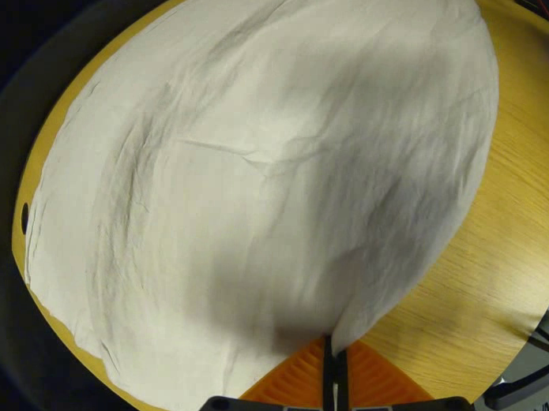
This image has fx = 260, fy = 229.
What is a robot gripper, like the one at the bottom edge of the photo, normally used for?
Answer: Grasping and moving objects
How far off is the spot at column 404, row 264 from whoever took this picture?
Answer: About 13cm.
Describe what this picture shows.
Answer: A gripper with orange parts is at the edge of a crumpled white cloth spread over a yellowish wooden table.
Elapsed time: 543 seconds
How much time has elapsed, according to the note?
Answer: 543 seconds
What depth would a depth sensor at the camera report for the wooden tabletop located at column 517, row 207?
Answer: About 10cm.
